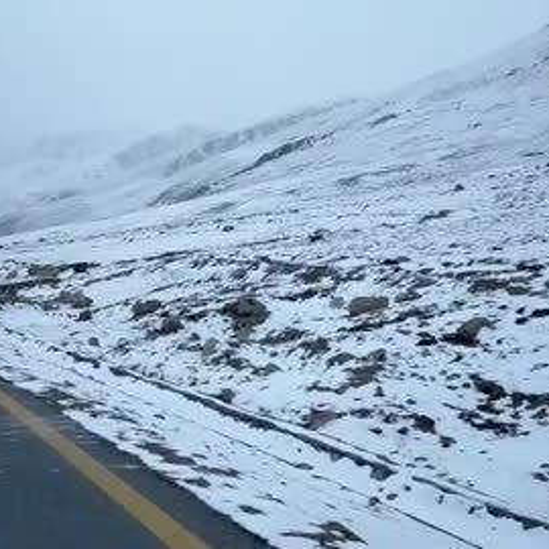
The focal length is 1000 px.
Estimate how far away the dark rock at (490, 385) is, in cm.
855.9
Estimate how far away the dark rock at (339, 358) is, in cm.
1062.9
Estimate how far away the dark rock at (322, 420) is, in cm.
883.6
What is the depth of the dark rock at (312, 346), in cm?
1152.3
